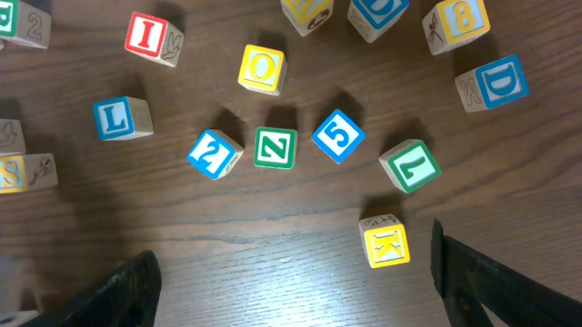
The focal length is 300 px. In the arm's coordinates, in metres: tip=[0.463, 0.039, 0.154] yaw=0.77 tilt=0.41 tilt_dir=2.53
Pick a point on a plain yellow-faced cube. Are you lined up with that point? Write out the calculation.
Plain yellow-faced cube: pixel (264, 67)
Where the gripper would land: (303, 198)
Gap right in the image ≈ -0.029 m
Gap up in the image ≈ 0.102 m
Image right, in the arm's axes = (cos(yaw), sin(yaw)) = (cos(0.77), sin(0.77)) = (0.718, 0.696)
Image up, in the arm's axes = (-sin(yaw), cos(yaw)) = (-0.696, 0.718)
Move = gap right × image right + gap up × image up = -0.029 × (0.718, 0.696) + 0.102 × (-0.696, 0.718) = (-0.092, 0.053) m
New position = tip + move = (0.463, 0.039) + (-0.092, 0.053) = (0.371, 0.092) m
Length of the move = √((-0.092)² + 0.053²) = 0.106 m
Lined up (within 0.02 m)? 0.106 ≥ 0.02, so no
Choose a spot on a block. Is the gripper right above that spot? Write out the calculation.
Block: pixel (122, 113)
Where the gripper would land: (303, 198)
Gap right in the image ≈ -0.142 m
Gap up in the image ≈ 0.069 m
Image right, in the arm's axes = (cos(yaw), sin(yaw)) = (cos(0.77), sin(0.77)) = (0.718, 0.696)
Image up, in the arm's axes = (-sin(yaw), cos(yaw)) = (-0.696, 0.718)
Move = gap right × image right + gap up × image up = -0.142 × (0.718, 0.696) + 0.069 × (-0.696, 0.718) = (-0.150, -0.049) m
New position = tip + move = (0.463, 0.039) + (-0.150, -0.049) = (0.313, -0.010) m
Length of the move = √((-0.150)² + (-0.049)²) = 0.158 m
Lined up (within 0.02 m)? 0.158 ≥ 0.02, so no
